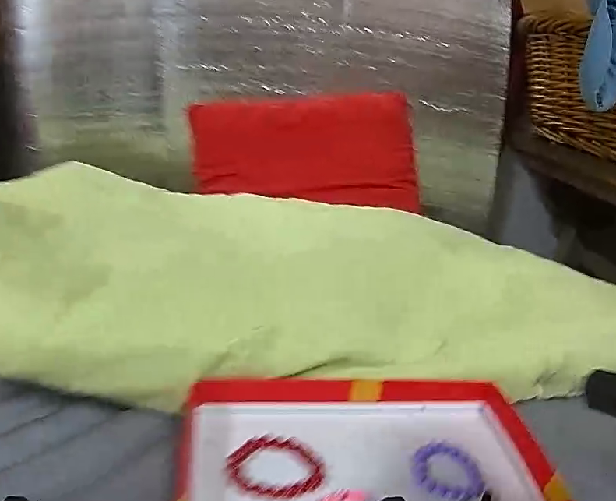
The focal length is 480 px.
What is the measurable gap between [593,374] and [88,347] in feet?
1.03

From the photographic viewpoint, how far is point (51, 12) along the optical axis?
74.2 cm

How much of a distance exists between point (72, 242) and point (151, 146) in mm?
517

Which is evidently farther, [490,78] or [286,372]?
[490,78]

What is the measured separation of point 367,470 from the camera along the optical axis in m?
0.31

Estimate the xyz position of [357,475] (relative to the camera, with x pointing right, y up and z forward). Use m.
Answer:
(0.039, -0.153, 0.306)

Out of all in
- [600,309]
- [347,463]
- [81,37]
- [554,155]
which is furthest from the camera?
[554,155]

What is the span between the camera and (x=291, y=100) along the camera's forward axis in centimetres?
88.6

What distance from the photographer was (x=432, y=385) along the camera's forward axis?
15.07 inches

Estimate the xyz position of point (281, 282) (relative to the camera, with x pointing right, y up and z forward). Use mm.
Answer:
(-22, -27, 396)

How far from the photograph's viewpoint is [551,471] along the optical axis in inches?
11.62

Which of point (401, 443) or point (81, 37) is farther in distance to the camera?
point (81, 37)

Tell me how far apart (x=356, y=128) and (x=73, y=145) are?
1.771 ft

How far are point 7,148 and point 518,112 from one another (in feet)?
3.40

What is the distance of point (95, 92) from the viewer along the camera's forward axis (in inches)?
32.53

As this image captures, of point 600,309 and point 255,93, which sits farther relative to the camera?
point 255,93

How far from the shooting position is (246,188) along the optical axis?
2.744ft

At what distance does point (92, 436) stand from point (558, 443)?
410 mm

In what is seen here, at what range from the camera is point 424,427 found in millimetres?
363

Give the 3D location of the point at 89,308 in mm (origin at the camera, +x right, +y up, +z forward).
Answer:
(-157, -38, 318)

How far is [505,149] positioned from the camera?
1011mm

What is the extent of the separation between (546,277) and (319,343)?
11.16 inches

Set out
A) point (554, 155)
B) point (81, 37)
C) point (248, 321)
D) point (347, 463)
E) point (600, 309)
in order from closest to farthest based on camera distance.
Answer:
1. point (347, 463)
2. point (248, 321)
3. point (600, 309)
4. point (81, 37)
5. point (554, 155)
